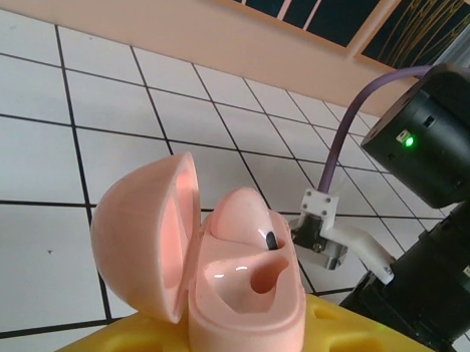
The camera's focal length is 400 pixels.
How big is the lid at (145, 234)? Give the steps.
True size ≈ 2.8 cm
Endpoints: (145, 165), (145, 314)
Size in pixels = 314 - 165 = 149 px
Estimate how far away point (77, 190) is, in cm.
32.7
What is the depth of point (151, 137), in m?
0.427
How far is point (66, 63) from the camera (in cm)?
45.0
